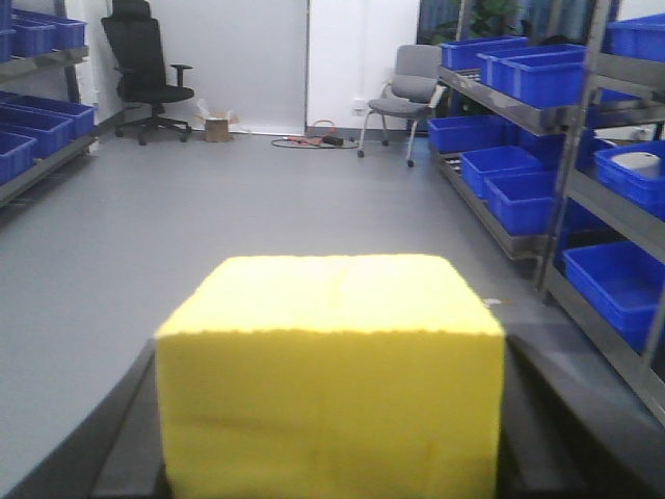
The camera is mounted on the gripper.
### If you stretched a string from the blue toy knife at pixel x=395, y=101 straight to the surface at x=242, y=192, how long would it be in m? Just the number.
can't see any blue toy knife

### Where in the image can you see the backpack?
no backpack visible

